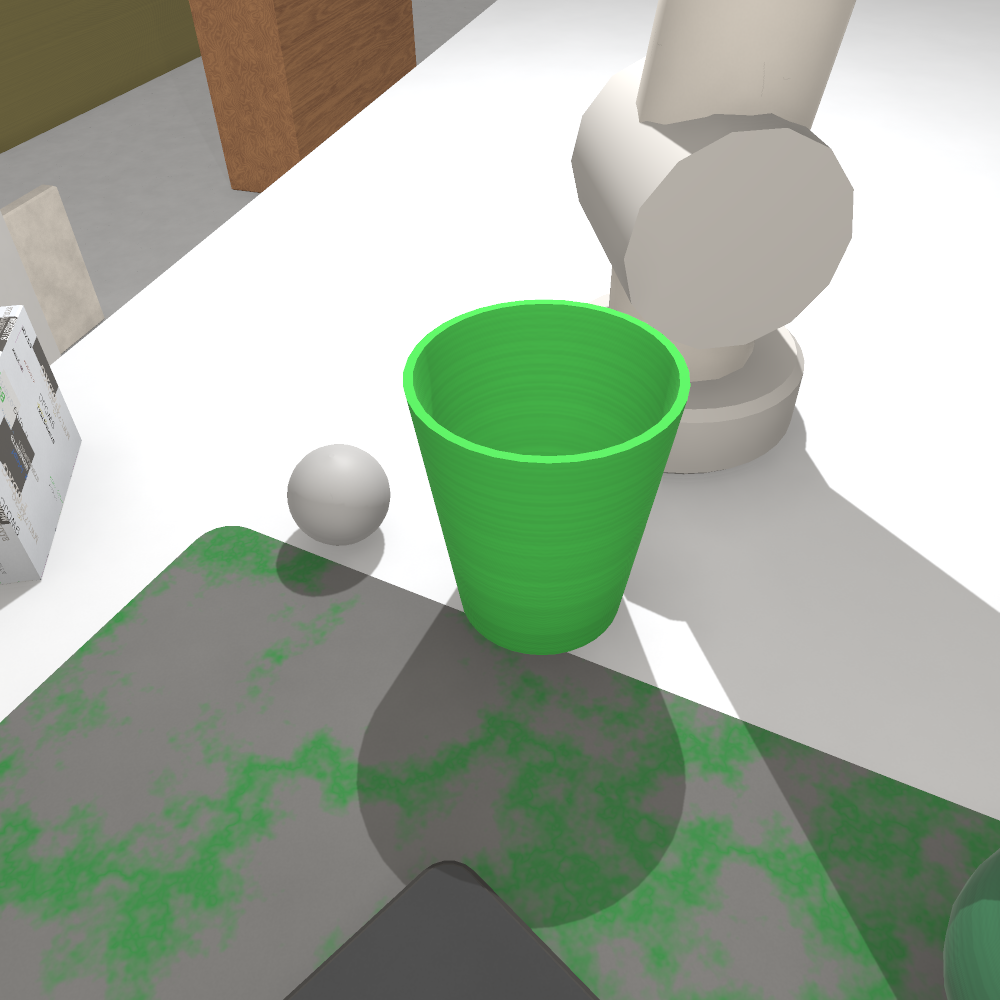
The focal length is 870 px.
From where this photo was taken, how far away is the cup at <534, 512> in cm? Tell me briefly. The camera sees the cup at <534, 512> at a depth of 24.6cm.
How far does the camera sit from the ball at <338, 494> in cm? Tell me briefly. The estimated depth of the ball at <338, 494> from the camera is 32.1cm.
Along the viewing direction, how far away is the point at <563, 584> in cm? Tell me briefly. Along the camera's viewing axis, the point at <563, 584> is 27.3cm out.
